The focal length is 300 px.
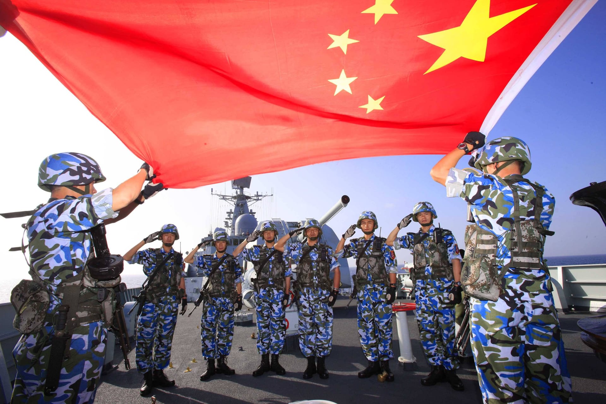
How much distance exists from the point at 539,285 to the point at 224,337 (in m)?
4.24

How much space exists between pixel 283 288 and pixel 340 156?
2630 millimetres

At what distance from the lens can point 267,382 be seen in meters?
4.14

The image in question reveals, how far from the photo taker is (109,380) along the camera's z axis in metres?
4.49

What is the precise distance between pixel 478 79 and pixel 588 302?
7.47 meters

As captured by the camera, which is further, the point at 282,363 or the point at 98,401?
the point at 282,363

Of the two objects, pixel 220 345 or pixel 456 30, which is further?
pixel 220 345

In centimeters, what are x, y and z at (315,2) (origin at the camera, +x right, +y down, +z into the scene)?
(9, -144, 219)

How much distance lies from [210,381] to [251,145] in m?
3.43

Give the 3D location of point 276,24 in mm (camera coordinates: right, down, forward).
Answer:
(-200, -1351, 2299)

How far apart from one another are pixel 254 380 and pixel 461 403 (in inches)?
103

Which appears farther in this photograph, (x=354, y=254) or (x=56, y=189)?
(x=354, y=254)

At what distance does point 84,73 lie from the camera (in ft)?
7.98

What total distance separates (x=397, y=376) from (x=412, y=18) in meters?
4.16

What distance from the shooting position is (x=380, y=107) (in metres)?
2.87

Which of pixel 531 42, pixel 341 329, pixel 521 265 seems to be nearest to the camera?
pixel 521 265

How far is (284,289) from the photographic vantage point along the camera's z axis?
510cm

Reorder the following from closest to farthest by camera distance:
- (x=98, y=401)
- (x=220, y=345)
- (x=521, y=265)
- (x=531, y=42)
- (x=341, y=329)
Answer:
(x=521, y=265) → (x=531, y=42) → (x=98, y=401) → (x=220, y=345) → (x=341, y=329)

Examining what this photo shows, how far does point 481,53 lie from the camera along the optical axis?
2475mm

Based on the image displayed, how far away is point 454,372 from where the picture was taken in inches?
146

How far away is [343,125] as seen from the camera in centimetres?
310

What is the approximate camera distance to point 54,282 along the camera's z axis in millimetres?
1933

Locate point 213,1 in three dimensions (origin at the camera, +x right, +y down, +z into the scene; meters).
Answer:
(-0.64, -1.43, 2.16)
